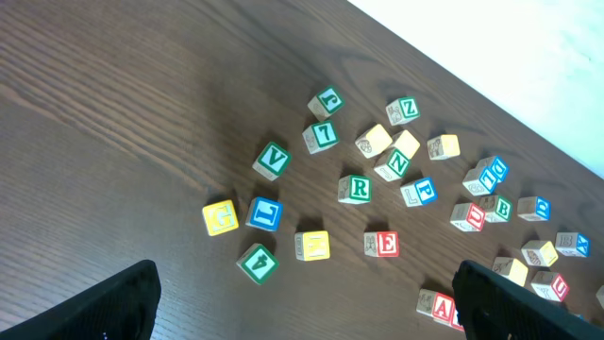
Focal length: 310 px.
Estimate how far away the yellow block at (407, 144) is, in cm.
42.2
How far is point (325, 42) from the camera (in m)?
0.432
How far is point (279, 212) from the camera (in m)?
0.331
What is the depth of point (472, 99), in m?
0.510
